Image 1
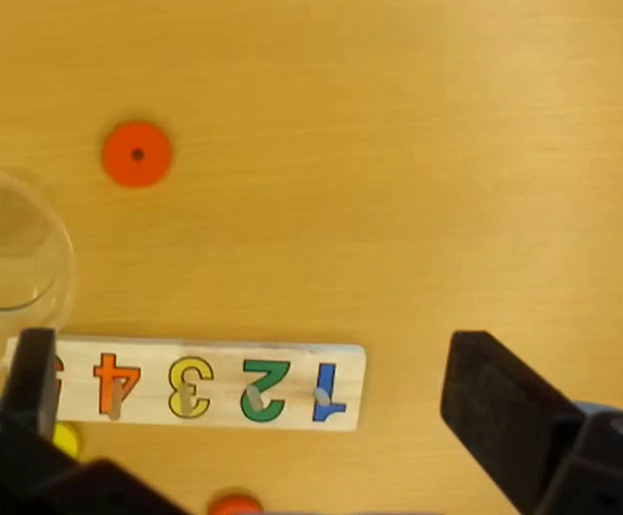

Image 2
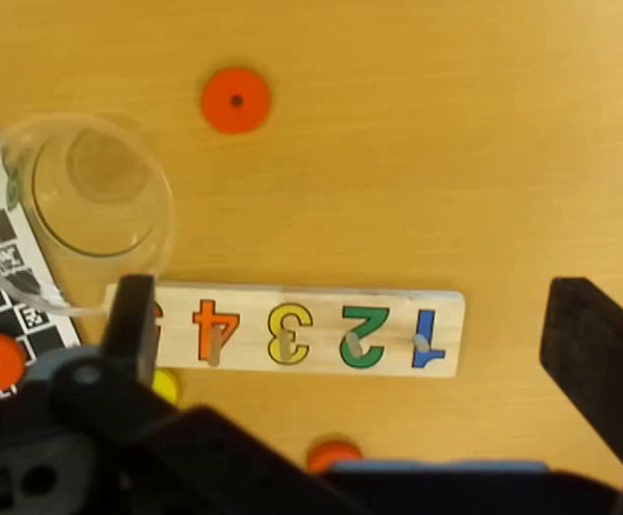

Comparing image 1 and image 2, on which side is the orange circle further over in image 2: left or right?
right

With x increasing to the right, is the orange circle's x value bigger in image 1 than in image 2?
no

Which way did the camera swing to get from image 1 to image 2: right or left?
left

